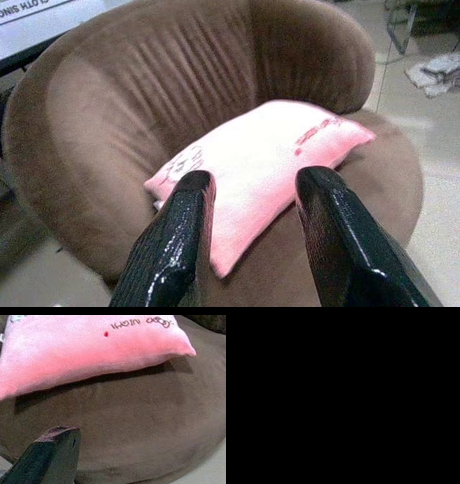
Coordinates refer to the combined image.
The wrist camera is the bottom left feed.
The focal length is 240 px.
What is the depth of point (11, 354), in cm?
45.6
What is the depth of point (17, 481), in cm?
6.3
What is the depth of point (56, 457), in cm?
7.4
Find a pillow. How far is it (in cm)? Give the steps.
Position in the image: (85, 337)
Edges: (0, 354), (173, 315)
Apparent span = √((173 - 0)² + (354 - 315)²) = 177 px
True span ≈ 35.3 cm
Distance from the camera = focal length · true span / apparent span = 240 · 35.3 / 177 = 47.9 cm
